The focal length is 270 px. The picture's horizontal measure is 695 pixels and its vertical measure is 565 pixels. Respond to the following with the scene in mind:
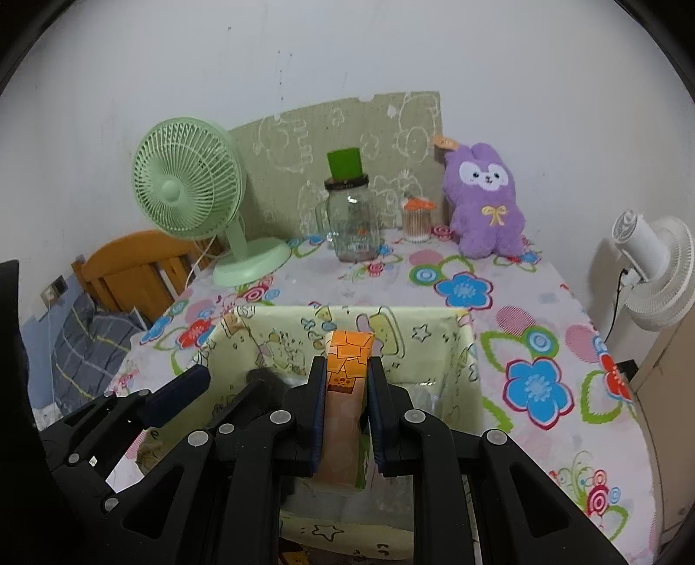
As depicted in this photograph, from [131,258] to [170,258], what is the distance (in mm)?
200

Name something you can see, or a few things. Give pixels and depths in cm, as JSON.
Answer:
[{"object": "flowered worktop", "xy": [534, 347], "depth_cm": 23.6}, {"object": "orange patterned packet", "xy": [345, 391], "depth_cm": 10.3}]

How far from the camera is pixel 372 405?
3.54 inches

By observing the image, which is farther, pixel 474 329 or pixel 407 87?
pixel 407 87

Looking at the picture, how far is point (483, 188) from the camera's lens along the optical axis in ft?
1.20

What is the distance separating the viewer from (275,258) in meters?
0.49

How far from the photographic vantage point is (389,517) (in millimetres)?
135

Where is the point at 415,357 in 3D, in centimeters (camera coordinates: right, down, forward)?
(5.3, 4.6, 19.7)

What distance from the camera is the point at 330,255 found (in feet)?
1.61

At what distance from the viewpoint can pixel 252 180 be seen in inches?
20.69

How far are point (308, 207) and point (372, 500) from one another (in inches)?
21.04

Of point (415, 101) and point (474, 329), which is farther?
point (415, 101)

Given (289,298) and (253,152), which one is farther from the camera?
(253,152)

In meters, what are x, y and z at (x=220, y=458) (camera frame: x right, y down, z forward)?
(-0.037, 0.047, 0.062)

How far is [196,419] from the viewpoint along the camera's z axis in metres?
0.16

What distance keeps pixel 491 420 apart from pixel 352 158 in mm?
378

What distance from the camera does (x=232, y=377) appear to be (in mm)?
206

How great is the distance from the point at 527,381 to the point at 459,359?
5.09 inches
